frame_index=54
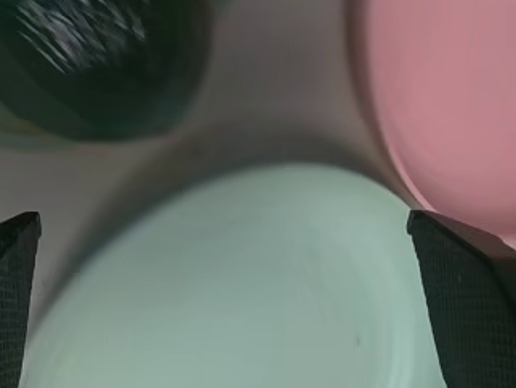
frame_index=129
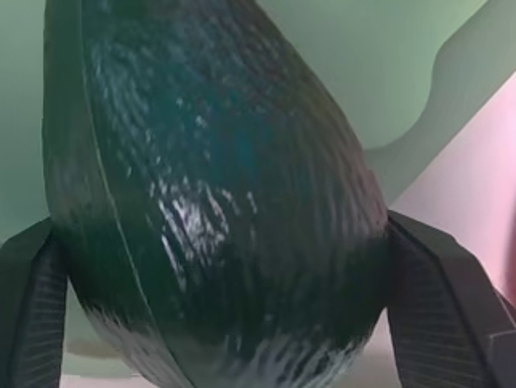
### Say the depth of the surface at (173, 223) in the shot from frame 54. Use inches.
8.3 in

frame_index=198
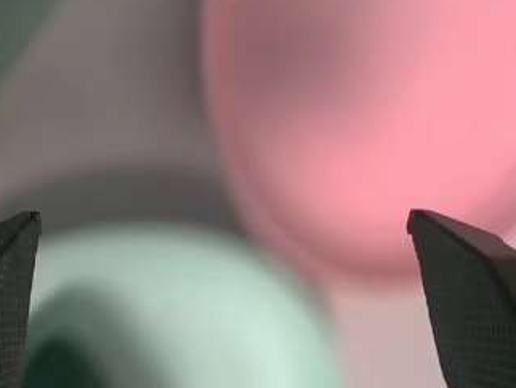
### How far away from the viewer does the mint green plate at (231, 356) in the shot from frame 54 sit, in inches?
9.5 in

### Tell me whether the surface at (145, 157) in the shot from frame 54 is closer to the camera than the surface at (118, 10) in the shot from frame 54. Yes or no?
No

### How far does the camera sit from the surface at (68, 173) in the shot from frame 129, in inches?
3.9 in

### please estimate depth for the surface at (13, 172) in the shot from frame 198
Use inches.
6.9 in

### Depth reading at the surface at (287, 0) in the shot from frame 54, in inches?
8.7 in

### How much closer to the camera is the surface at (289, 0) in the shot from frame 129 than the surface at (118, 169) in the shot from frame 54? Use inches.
1.9 in

